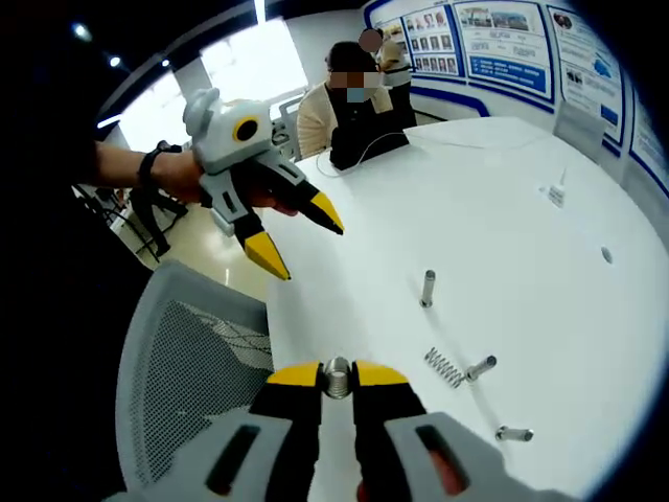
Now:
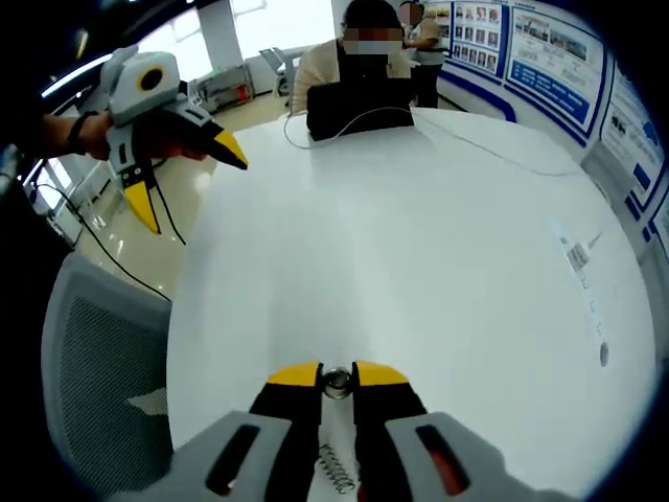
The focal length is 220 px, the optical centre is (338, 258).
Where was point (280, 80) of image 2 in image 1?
[273, 129]
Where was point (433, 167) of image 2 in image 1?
[434, 170]
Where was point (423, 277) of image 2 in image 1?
[452, 235]
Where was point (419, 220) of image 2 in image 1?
[437, 204]
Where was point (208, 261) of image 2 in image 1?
[292, 264]
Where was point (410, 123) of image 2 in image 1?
[406, 142]
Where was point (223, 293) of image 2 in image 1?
[315, 279]
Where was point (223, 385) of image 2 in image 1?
[334, 342]
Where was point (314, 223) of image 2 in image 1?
[368, 221]
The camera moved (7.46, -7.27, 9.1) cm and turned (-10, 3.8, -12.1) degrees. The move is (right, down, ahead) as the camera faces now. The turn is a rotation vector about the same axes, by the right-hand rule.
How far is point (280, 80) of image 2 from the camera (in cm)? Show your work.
Same point in image 1: (273, 129)
Lens distortion: too large to triangulate
Depth ≈ 138.0 cm
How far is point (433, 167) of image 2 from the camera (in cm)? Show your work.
Same point in image 1: (434, 170)
Lens distortion: too large to triangulate
Depth ≈ 31.2 cm
